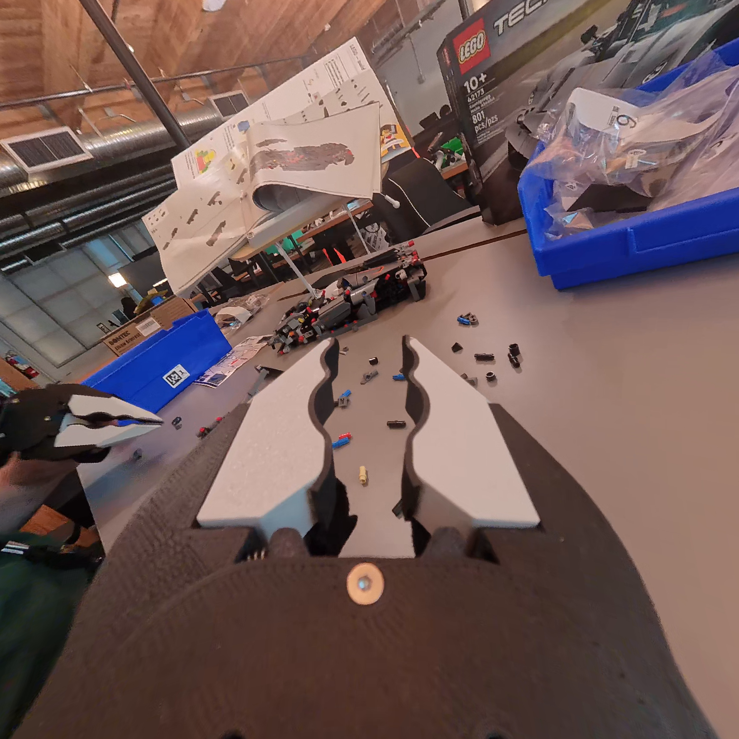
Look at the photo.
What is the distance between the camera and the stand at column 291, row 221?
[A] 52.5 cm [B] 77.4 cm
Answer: [A] 52.5 cm
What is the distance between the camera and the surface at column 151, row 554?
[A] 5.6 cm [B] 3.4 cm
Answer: [A] 5.6 cm
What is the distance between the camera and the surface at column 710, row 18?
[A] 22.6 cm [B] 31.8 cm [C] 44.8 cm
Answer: [B] 31.8 cm
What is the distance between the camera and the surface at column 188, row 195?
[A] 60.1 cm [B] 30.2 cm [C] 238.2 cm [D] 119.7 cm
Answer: [A] 60.1 cm
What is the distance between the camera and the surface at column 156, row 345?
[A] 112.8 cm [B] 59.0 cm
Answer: [B] 59.0 cm
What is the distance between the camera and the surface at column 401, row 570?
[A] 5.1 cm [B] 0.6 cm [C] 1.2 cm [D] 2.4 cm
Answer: [A] 5.1 cm
